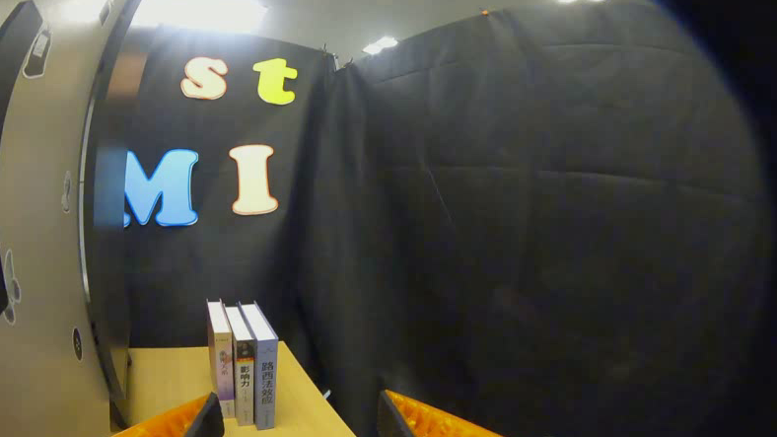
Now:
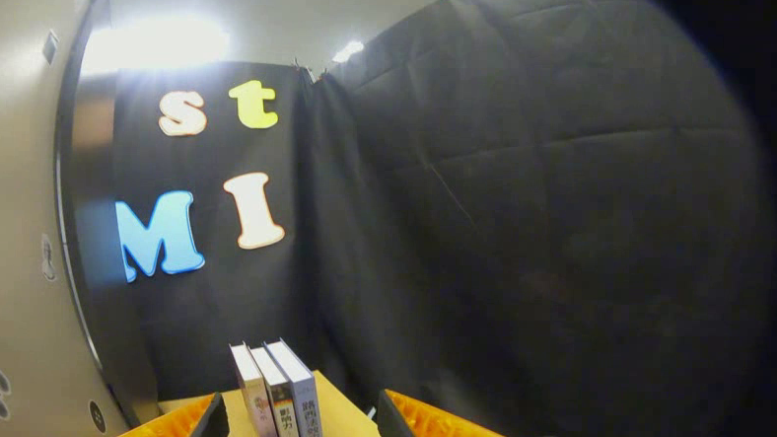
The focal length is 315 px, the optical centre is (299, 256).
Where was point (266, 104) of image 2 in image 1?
[287, 82]
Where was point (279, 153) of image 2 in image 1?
[289, 130]
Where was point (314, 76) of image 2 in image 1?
[338, 64]
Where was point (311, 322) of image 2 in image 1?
[285, 293]
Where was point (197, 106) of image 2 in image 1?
[220, 73]
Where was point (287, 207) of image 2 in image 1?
[285, 182]
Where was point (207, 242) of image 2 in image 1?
[203, 202]
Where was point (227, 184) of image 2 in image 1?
[233, 151]
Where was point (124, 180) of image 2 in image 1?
[138, 131]
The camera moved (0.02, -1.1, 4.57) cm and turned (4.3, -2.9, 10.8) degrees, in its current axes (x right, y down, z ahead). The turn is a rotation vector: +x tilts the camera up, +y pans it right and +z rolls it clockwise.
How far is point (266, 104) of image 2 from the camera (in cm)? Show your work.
Same point in image 1: (287, 82)
Lens distortion: too large to triangulate
Depth by eye ~ 119.3 cm
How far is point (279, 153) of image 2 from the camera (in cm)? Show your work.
Same point in image 1: (289, 130)
Lens distortion: too large to triangulate
Depth by eye ~ 117.3 cm
